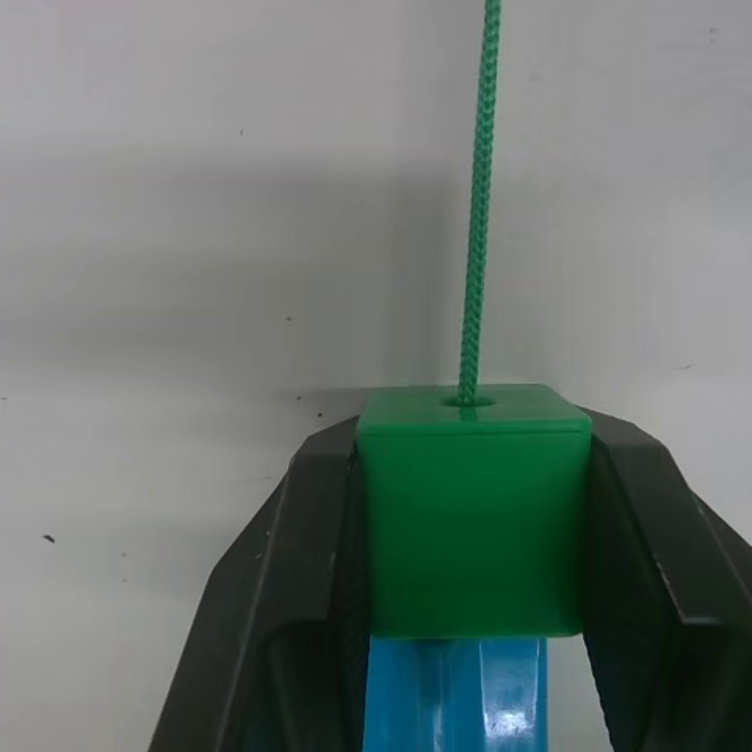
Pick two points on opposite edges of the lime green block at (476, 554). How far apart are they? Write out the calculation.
Physical size ≈ 3.0 cm
Endpoints: (474, 408), (478, 635)
Size in the image = √((478 - 474)² + (635 - 408)²) = 227 px
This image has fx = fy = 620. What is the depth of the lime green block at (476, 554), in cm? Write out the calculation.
Depth = focal length · physical size / size in the image = 620 · 3.0 / 227 = 8.2 cm
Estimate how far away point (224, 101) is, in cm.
9.6
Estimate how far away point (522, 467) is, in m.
0.074
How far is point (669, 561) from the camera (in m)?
0.060
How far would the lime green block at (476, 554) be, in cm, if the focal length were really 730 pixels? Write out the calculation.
Depth = focal length · physical size / size in the image = 730 · 3.0 / 227 = 9.6 cm
